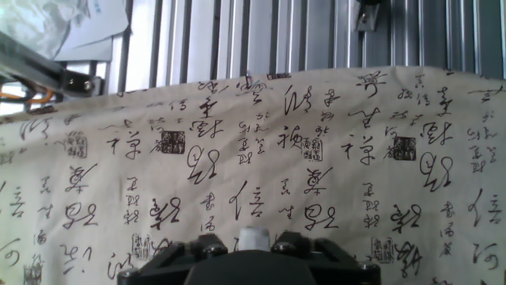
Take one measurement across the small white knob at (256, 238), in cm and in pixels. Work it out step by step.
True span ≈ 2.4 cm
Endpoints: (239, 238), (269, 239)
Apparent span = √((269 - 239)² + (239 - 238)²) = 30 px
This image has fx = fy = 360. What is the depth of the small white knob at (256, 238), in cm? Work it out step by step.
Distance from the camera = focal length × true span / apparent span = 360 × 2.4 / 30 = 28.8 cm
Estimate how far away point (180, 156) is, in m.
0.456
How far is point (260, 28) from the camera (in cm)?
48.5
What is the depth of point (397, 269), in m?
0.447
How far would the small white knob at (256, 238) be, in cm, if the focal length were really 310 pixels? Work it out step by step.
Distance from the camera = focal length × true span / apparent span = 310 × 2.4 / 30 = 24.8 cm
